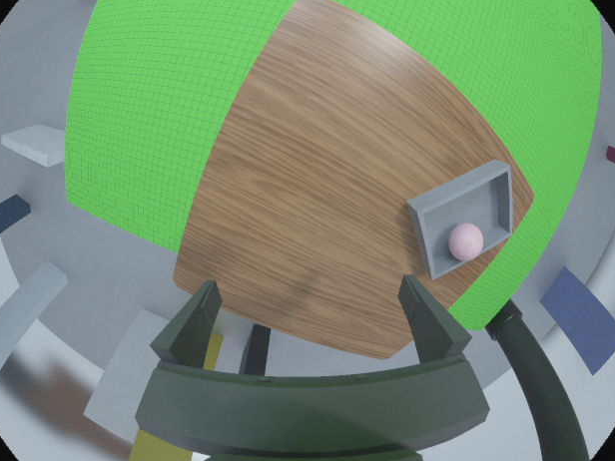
What's the depth of the tray @ (467,208) in this frame? Round it. Use a full sentence.
=> The camera is separated from the tray @ (467,208) by 22 cm.
what is distance of the point at (321,64) to the camera
Round it. Use a full sentence.
=> The depth of the point at (321,64) is 16 cm.
Is the ball @ (465,241) further away from the camera than the point at (81,280)?
=> nope
How much more distant than the point at (225,297) is the point at (72,266)? Round it. Use a full sentence.
=> Seen from the camera, the point at (72,266) lies further off than the point at (225,297) by about 98 cm.
From the camera, how far is the point at (238,365)? Round it. Use a full sentence.
=> Along the camera's viewing axis, the point at (238,365) is 172 cm out.
Check whether the distance from the camera to the point at (326,95) exceeds 30 cm.
=> nope
I want to know how far the point at (362,79) is from the camera. Round it. Use a full sentence.
=> The picture puts the point at (362,79) at a depth of 17 cm.
